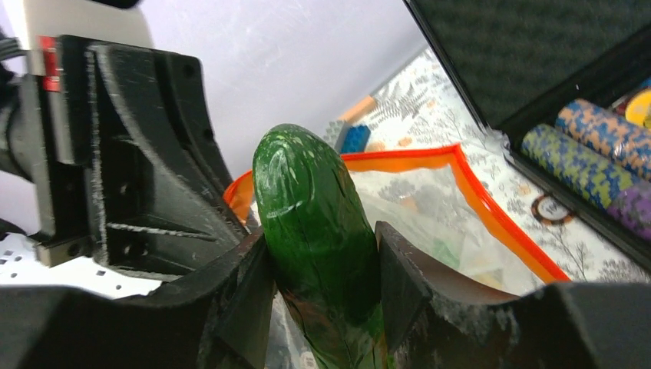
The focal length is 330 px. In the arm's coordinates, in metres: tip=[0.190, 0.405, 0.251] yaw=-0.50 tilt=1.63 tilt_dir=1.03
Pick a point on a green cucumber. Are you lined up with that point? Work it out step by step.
Green cucumber: at (315, 223)
Going straight down, the gripper lands at: (326, 229)
Gap right in the picture ≈ 0.015 m, ignoring height (the point only appears left of the landing spot because of the viewpoint)
Gap up in the picture ≈ -0.024 m
Picture right, in the arm's axes = (cos(yaw), sin(yaw)) = (cos(-0.50), sin(-0.50)) = (0.878, -0.479)
Picture up, in the arm's axes = (-sin(yaw), cos(yaw)) = (0.479, 0.878)
Move = gap right × picture right + gap up × picture up = 0.015 × (0.878, -0.479) + (-0.024) × (0.479, 0.878) = (0.002, -0.028) m
Goal = tip + move = (0.190, 0.405) + (0.002, -0.028) = (0.192, 0.377) m
Length of the move = √(0.002² + (-0.028)²) = 0.028 m
Lined up (within 0.02 m)? 0.028 ≥ 0.02, so no
